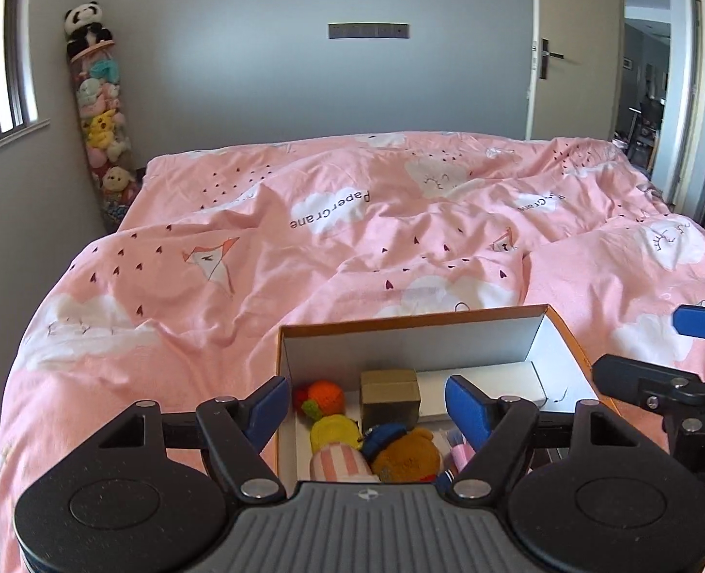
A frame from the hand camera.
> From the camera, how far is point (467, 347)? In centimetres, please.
It's roughly 38.2 centimetres from the lens.
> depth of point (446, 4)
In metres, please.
Maybe 1.473 metres.
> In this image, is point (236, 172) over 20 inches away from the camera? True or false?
True
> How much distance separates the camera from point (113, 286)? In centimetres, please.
Somewhere near 41.3 centimetres.
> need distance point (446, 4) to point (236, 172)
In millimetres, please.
Just about 1551 millimetres.
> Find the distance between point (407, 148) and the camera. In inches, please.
It's 42.0 inches away.
